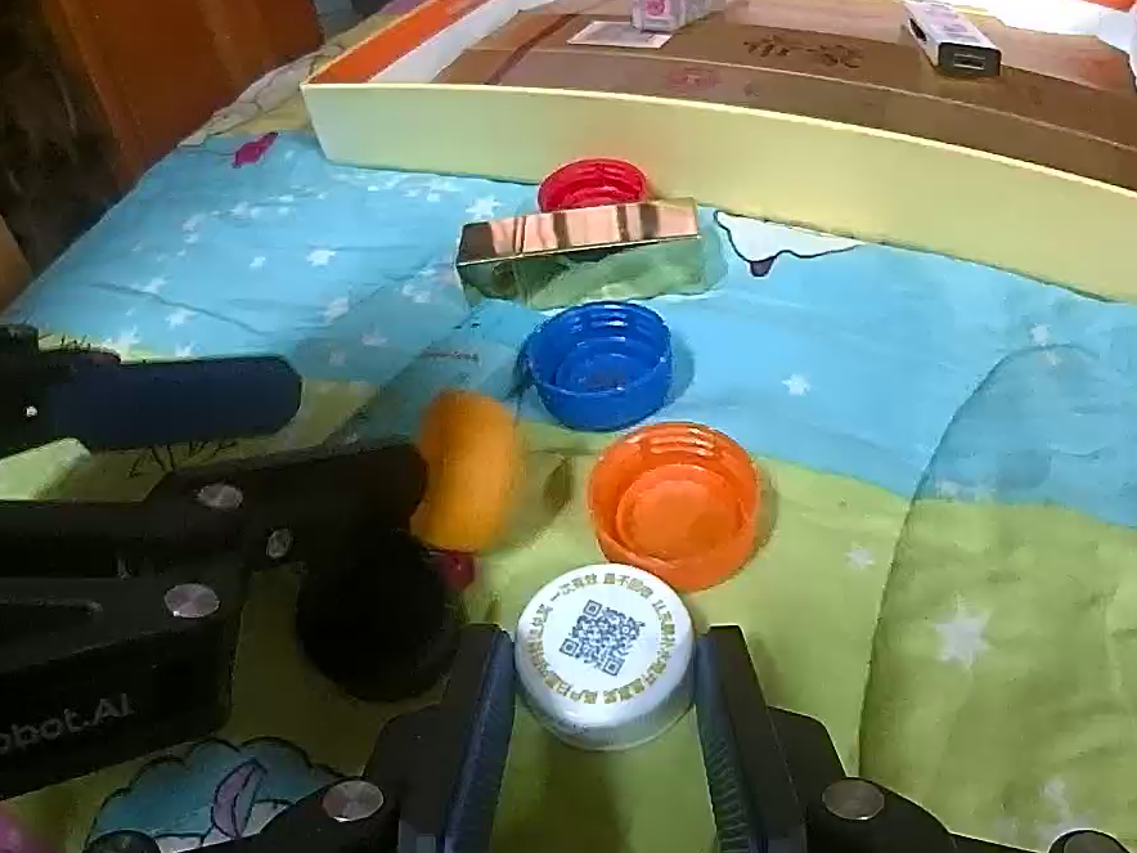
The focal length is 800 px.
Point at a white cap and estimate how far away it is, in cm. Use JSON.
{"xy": [607, 656], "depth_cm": 12.0}
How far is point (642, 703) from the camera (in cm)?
11.5
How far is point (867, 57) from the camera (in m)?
0.269
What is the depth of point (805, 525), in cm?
14.5
